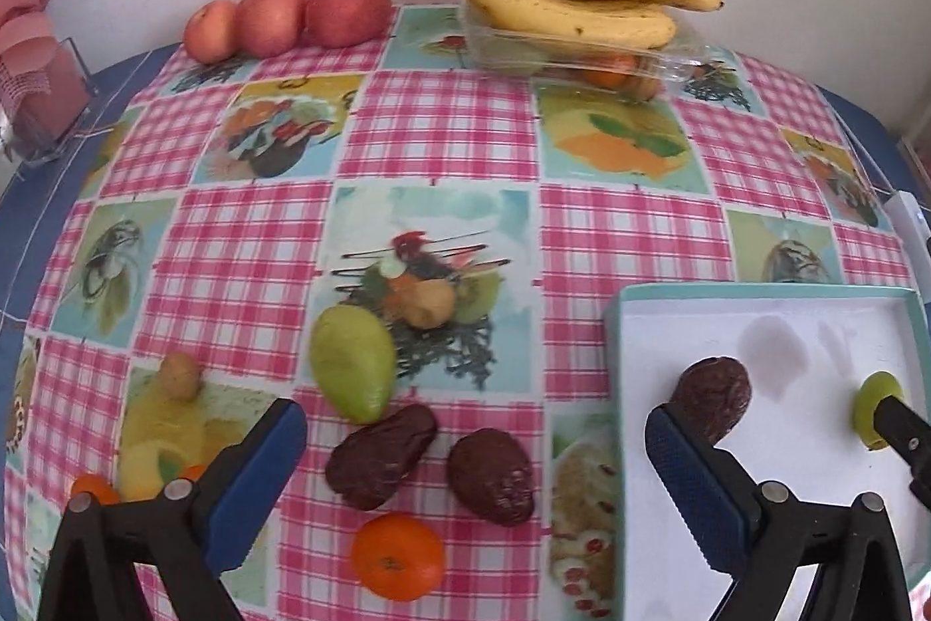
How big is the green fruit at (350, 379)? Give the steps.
Actual size ≈ 4.8 cm
Opposite edges: (347, 419), (357, 306)
Size in the image = sqrt((357 - 347)^2 + (419 - 306)^2) = 113 px
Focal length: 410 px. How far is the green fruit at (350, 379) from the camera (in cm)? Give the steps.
Distance = focal length * actual size / size in the image = 410 * 4.8 / 113 = 17.4 cm
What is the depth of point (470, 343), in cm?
19.8
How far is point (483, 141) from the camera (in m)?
0.249
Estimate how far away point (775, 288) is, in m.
0.182
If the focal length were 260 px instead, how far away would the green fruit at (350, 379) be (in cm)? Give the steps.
Distance = focal length * actual size / size in the image = 260 * 4.8 / 113 = 11.0 cm
